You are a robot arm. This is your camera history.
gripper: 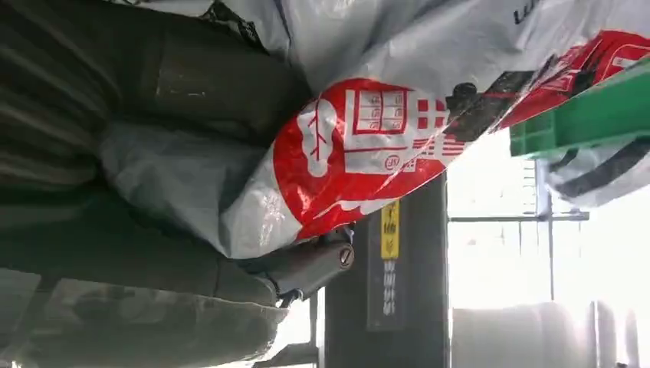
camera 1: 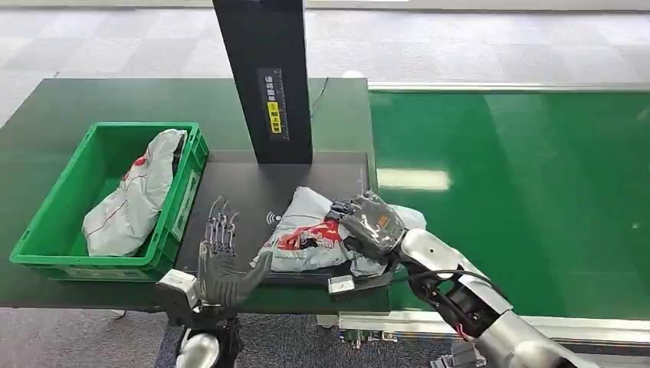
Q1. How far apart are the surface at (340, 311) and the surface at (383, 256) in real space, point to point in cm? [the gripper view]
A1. 7.2 cm.

